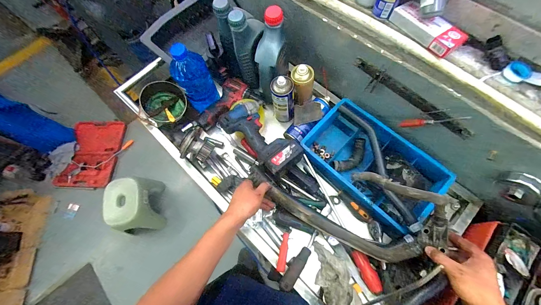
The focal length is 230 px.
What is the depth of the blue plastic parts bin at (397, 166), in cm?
64.0
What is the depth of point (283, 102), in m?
0.664
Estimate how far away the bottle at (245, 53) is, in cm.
68.2
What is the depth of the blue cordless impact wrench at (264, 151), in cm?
66.2
